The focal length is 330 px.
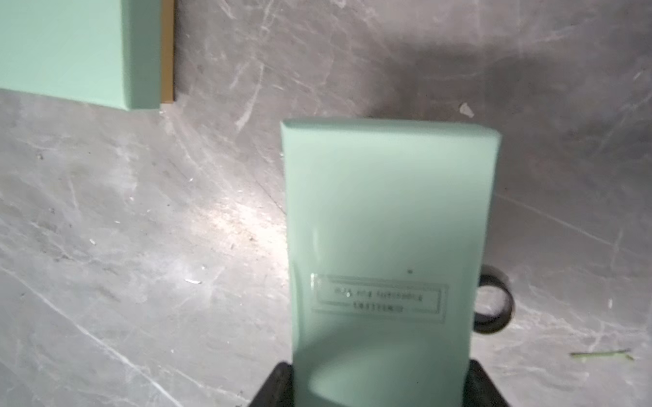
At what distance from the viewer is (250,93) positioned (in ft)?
0.445

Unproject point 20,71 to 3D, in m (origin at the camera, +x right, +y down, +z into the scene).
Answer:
(-0.099, -0.041, 0.120)

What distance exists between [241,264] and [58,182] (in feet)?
0.291

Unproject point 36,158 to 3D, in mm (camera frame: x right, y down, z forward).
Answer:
(-126, -19, 162)

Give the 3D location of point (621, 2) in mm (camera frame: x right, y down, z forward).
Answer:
(104, -67, 102)

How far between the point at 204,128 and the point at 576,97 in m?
0.147

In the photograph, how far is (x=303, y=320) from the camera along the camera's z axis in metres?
0.086

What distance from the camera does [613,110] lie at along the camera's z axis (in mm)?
110

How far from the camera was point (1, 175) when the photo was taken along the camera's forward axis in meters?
0.168

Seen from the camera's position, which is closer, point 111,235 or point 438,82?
point 438,82

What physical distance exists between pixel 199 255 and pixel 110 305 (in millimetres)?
54

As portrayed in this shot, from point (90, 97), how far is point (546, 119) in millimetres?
161

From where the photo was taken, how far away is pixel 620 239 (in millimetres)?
119

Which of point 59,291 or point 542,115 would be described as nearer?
point 542,115

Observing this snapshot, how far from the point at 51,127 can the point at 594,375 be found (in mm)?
259

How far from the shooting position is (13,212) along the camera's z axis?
171mm

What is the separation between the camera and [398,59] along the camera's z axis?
121 mm

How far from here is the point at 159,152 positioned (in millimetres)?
150

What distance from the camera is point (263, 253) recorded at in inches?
5.97

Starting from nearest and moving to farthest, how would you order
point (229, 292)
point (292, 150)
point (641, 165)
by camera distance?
point (292, 150)
point (641, 165)
point (229, 292)

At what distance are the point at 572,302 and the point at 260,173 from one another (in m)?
0.142

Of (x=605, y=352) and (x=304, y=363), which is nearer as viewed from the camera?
(x=304, y=363)

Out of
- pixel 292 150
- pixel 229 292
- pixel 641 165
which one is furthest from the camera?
pixel 229 292
